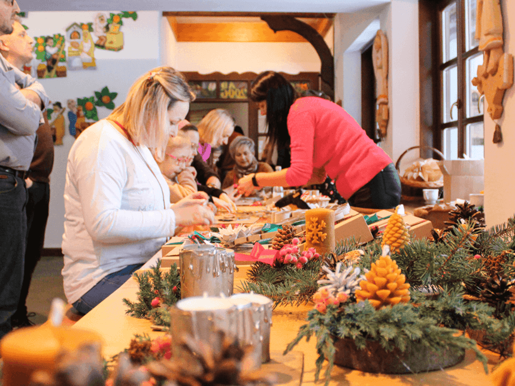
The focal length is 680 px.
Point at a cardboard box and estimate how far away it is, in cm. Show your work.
Position in the image: (409, 221)
Edges: (375, 213), (430, 230)
Apparent span = √((430 − 375)² + (230 − 213)²) = 58 px
True span ≈ 13.6 cm
Depth = focal length × true span / apparent span = 680 × 13.6 / 58 = 159.4 cm
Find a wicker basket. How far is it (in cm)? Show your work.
Position in the image: (417, 185)
Edges: (411, 198), (426, 146)
Apparent span = √((426 − 411)² + (198 − 146)²) = 54 px
True span ≈ 31.7 cm
Depth = focal length × true span / apparent span = 680 × 31.7 / 54 = 399.2 cm
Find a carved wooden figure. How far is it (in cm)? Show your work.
Position in the image: (381, 79)
Edges: (380, 30), (382, 137)
Apparent span = √((382 − 380)² + (137 − 30)²) = 107 px
True span ≈ 76.0 cm
Depth = focal length × true span / apparent span = 680 × 76.0 / 107 = 483.0 cm
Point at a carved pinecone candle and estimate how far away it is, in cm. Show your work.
Position in the image: (384, 284)
Edges: (357, 301), (400, 272)
Apparent span = √((400 − 357)² + (301 − 272)²) = 52 px
True span ≈ 8.1 cm
Depth = focal length × true span / apparent span = 680 × 8.1 / 52 = 105.9 cm
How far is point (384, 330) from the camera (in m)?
1.016
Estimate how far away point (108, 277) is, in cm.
203.8
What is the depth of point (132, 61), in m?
6.509
